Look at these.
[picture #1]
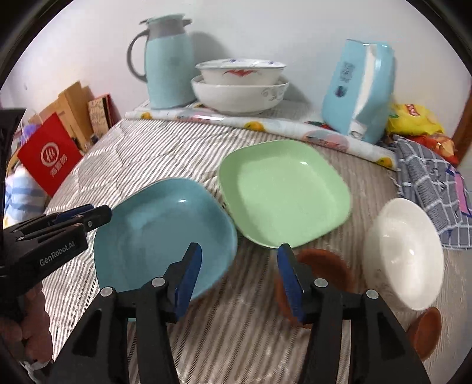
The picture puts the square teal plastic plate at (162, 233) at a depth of 18.4 cm.
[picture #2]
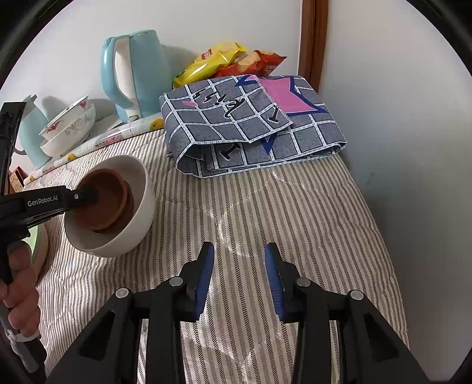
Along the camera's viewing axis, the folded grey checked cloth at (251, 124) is 24.4 cm out.
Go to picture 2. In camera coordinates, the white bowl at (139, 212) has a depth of 14.1 cm.
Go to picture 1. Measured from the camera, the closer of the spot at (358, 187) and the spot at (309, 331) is the spot at (309, 331).
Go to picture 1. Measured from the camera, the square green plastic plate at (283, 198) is 21.7 cm away.
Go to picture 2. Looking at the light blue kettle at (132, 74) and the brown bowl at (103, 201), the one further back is the light blue kettle.
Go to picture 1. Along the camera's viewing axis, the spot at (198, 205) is 19.2 cm out.
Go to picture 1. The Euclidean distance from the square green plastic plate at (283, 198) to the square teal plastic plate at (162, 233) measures 14.7 cm.
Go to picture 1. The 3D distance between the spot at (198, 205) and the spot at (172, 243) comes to 5.0 cm.
